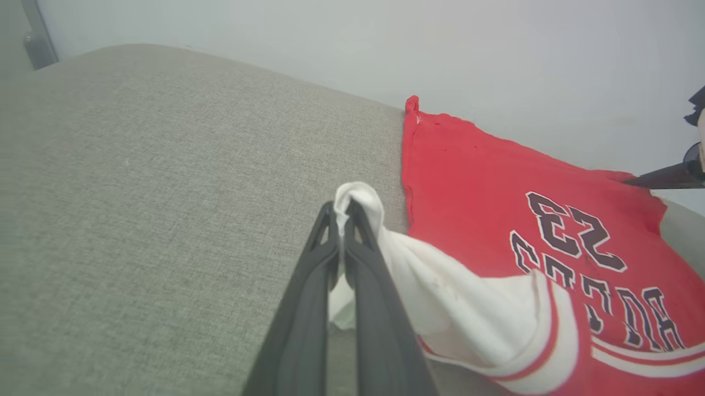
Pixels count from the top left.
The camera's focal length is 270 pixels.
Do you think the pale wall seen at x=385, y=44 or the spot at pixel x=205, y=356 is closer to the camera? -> spot at pixel x=205, y=356
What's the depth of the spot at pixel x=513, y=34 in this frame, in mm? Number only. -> 454
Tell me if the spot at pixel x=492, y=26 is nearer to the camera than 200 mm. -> No.
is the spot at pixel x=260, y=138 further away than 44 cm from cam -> No.
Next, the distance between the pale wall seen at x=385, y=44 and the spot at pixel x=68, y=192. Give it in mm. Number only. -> 485
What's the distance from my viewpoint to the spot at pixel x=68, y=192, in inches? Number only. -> 6.4
